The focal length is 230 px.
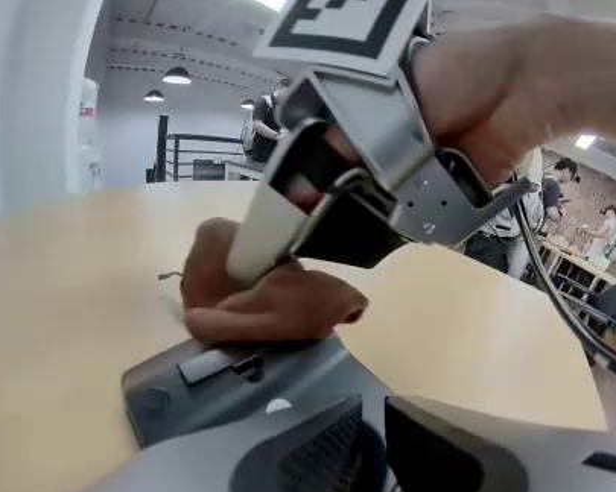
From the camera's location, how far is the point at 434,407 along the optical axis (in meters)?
0.067

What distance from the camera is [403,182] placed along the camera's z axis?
0.098 m

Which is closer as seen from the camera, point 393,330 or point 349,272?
point 393,330

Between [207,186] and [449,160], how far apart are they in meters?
0.724

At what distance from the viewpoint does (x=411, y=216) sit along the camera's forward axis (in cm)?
10.8

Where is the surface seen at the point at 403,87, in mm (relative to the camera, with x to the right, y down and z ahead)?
(34, -66, 80)

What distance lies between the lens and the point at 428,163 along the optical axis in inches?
3.66

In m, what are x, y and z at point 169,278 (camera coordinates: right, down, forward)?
(-0.143, 0.029, 0.229)

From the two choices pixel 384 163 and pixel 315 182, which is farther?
pixel 315 182

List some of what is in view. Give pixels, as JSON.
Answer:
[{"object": "calculator", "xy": [215, 389]}]

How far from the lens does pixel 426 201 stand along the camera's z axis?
4.02 inches

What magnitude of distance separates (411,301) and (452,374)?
0.388 ft

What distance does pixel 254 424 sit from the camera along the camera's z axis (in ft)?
0.233

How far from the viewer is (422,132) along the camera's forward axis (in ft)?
0.275

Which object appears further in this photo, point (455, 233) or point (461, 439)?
point (455, 233)

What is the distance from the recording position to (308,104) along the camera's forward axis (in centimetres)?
10.1

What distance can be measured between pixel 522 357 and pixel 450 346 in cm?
10.7

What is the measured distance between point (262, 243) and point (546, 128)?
160 mm
